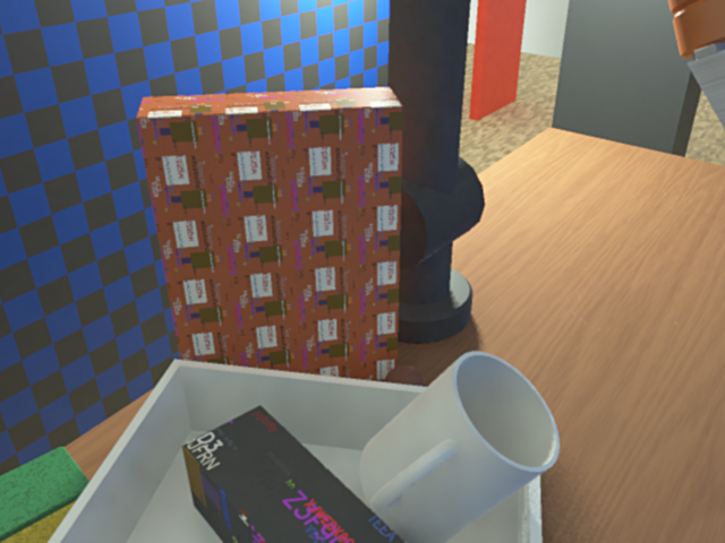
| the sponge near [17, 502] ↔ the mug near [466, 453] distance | 33.0 cm. |
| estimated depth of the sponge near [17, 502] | 50.7 cm. |
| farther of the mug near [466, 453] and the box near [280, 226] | The box. |
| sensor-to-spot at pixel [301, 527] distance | 44.3 cm. |
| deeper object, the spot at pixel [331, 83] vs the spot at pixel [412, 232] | The spot at pixel [331, 83]. |
